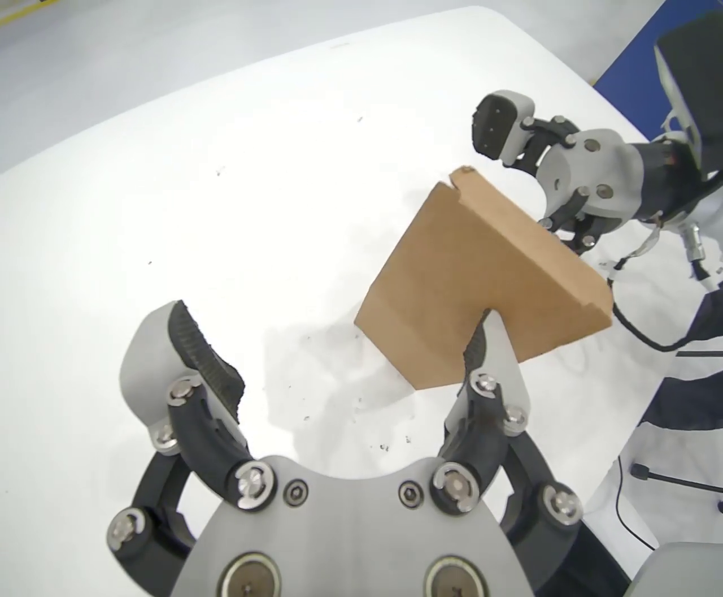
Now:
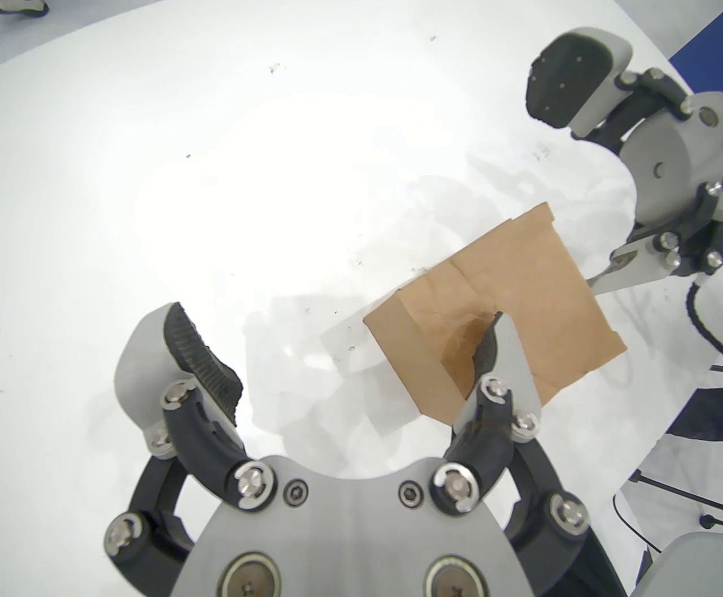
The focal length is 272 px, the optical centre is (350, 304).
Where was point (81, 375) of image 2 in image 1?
[71, 472]
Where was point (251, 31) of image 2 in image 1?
[197, 139]
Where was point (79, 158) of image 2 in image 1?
[55, 276]
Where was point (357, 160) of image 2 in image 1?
[299, 244]
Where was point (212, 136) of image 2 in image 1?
[170, 242]
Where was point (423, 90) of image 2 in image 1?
[354, 171]
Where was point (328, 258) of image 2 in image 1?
[279, 338]
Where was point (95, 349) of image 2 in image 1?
[81, 448]
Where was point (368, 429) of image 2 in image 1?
hidden
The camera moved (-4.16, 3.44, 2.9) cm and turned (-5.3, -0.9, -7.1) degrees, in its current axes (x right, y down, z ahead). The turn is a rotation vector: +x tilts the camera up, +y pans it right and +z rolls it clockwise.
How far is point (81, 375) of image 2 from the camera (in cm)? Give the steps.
In image 1: (71, 472)
Lens distortion: too large to triangulate
Depth by eye ≈ 16.0 cm
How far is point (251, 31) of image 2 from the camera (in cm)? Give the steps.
In image 1: (197, 139)
Lens distortion: too large to triangulate
Depth by eye ≈ 23.2 cm
